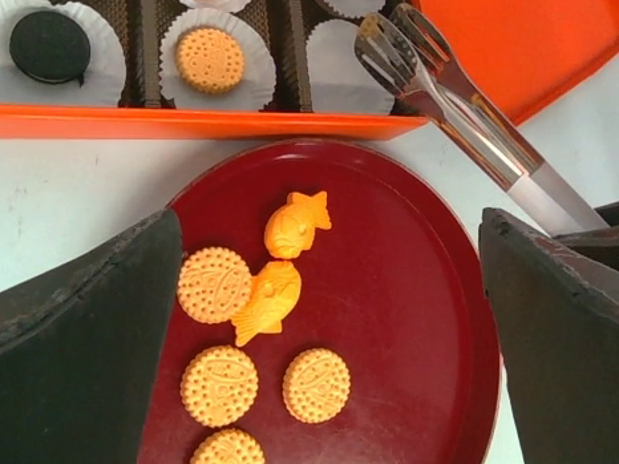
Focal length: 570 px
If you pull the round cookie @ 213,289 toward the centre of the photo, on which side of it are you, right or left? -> right
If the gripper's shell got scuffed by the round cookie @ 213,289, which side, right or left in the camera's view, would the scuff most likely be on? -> left
